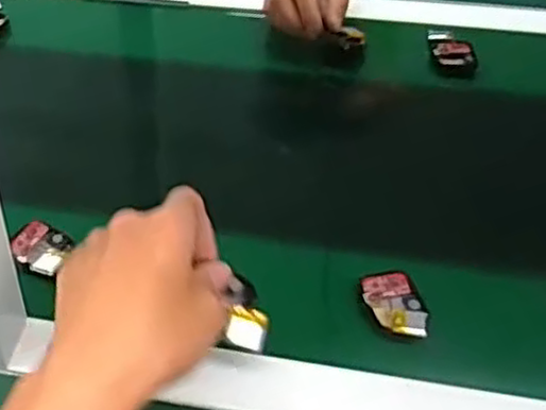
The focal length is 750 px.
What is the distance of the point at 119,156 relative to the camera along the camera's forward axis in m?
0.922

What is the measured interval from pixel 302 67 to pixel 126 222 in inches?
15.45

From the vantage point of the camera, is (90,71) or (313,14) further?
(90,71)

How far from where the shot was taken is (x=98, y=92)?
2.836ft

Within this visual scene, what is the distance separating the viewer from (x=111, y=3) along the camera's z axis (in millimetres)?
767

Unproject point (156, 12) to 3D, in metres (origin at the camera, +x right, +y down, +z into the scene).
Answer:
(-0.125, -0.207, 0.778)

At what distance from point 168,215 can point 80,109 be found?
0.537 metres

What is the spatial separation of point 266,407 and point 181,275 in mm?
138

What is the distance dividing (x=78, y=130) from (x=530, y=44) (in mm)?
518

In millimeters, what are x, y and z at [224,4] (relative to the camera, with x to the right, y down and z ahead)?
(-51, -211, 771)

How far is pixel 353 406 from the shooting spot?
0.470 m

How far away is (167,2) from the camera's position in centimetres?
76.9

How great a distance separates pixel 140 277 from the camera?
1.156ft

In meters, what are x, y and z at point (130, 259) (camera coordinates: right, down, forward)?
(-0.069, 0.026, 0.356)

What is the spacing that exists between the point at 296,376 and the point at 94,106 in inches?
19.99

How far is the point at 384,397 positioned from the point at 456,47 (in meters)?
0.376

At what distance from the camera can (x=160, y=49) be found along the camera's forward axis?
809 mm

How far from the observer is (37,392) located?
1.040ft

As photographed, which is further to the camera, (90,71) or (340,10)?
(90,71)

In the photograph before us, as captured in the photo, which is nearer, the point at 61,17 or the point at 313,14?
the point at 313,14

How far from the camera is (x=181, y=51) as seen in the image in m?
0.805
